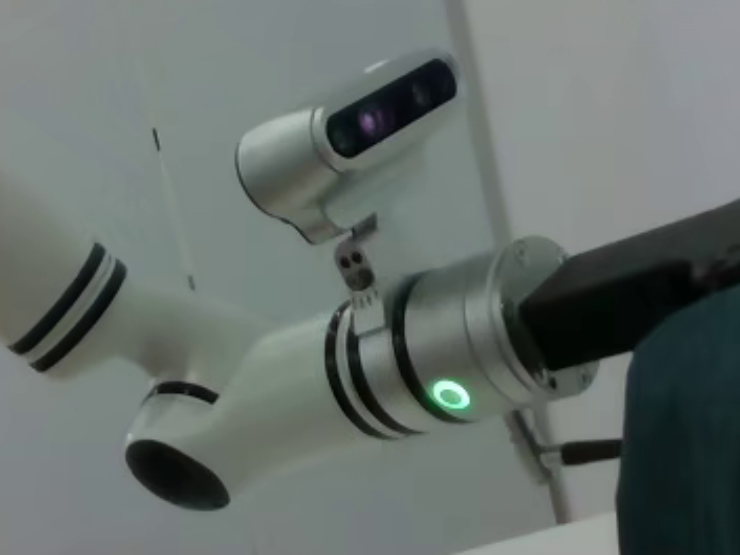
### what is distance of the point at column 28, row 109 to the camera
1) 1279 millimetres
2) 405 millimetres
3) 720 millimetres
1

### What is the distance between the camera and the point at column 596, row 229?
1) 230 millimetres
2) 690 millimetres
3) 398 millimetres
4) 1197 millimetres
4

### I want to know how far the point at column 512, row 329 is from the camera.
1) 261 millimetres
2) 404 millimetres
2

